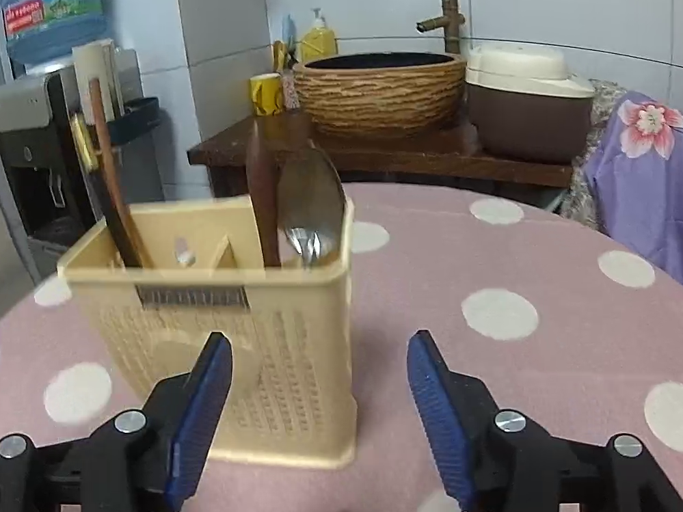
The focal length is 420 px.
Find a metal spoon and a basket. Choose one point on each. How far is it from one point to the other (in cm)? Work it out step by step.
Metal spoon: at (309, 191), depth: about 20.4 cm
Basket: at (290, 411), depth: about 20.8 cm
Offset in the image plane: about 11.5 cm
Depth offset = 20.8 - 20.4 = 0.4 cm
Distance = sqrt(offset in the image plane^2 + depth offset^2) = sqrt(11.5^2 + 0.4^2) = 11.5 cm
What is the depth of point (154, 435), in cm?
7.4
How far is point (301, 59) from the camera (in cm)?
108.9
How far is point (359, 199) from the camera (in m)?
0.575
